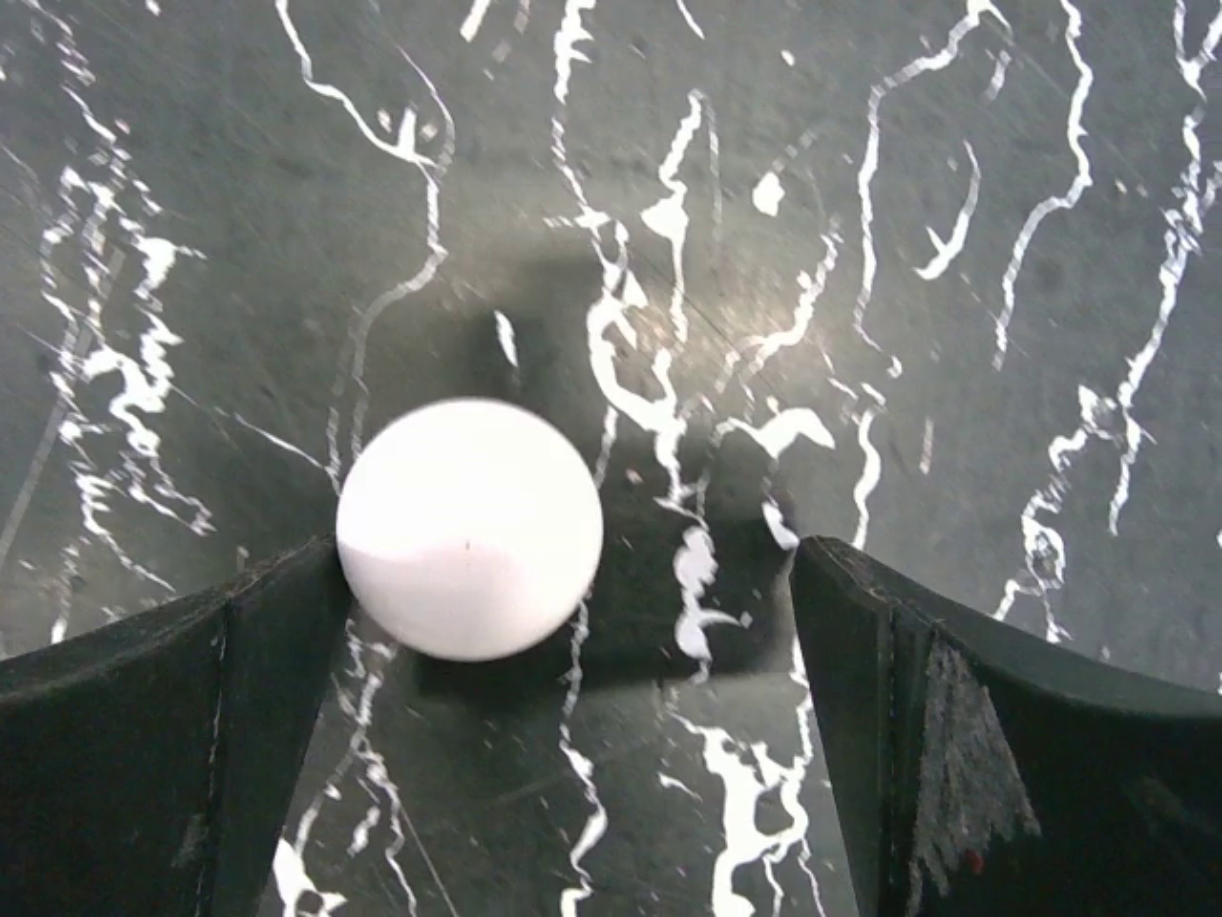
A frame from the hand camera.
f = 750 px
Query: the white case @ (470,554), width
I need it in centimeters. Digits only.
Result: 4.9
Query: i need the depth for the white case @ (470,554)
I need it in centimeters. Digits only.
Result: 13.4
